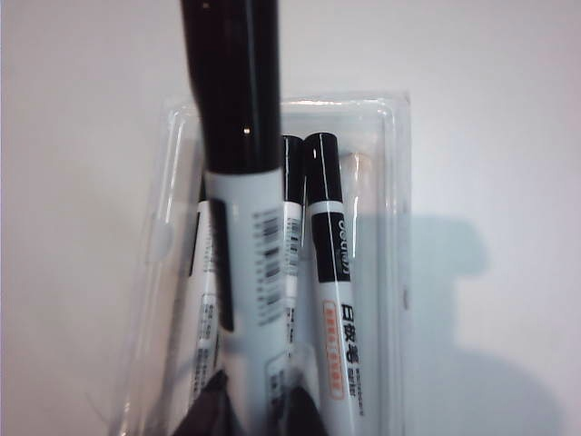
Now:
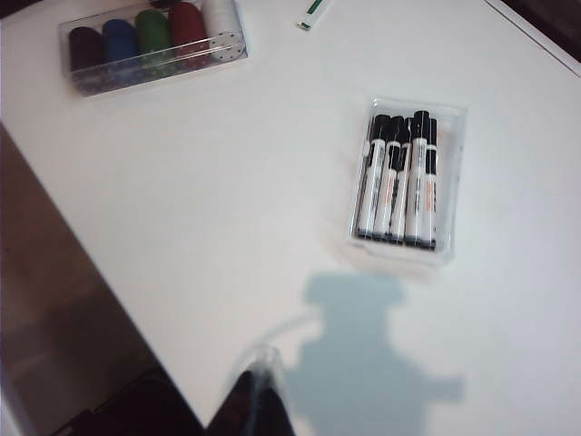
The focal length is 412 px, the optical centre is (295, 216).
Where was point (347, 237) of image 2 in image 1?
out of view
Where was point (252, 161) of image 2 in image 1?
out of view
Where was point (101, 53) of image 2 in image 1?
out of view
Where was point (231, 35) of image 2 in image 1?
out of view
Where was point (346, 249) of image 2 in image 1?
out of view
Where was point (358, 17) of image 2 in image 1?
out of view
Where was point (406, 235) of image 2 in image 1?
out of view
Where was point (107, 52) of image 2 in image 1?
out of view
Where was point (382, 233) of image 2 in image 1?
out of view
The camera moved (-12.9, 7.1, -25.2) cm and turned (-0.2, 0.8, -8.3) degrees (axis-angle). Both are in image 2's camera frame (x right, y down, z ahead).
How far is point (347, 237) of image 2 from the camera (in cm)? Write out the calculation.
Match in image 1: out of view, so can't triangulate
Estimated depth: about 42.2 cm
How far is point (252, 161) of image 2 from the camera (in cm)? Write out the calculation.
Match in image 1: out of view, so can't triangulate
Estimated depth: about 45.3 cm
